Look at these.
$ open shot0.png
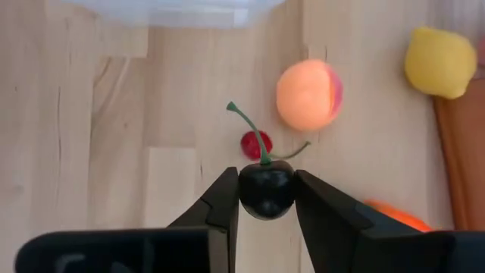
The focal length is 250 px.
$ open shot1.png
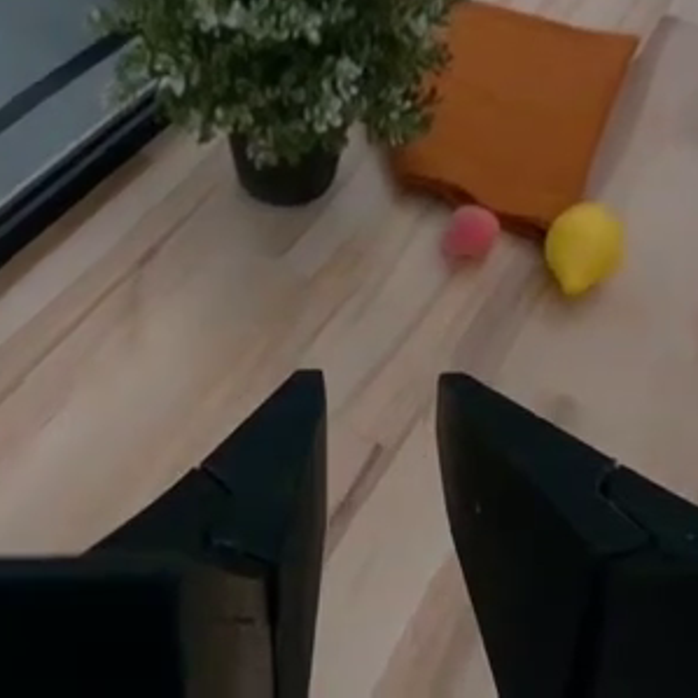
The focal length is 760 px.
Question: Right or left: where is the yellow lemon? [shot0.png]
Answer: right

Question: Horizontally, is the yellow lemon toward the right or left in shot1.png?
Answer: right

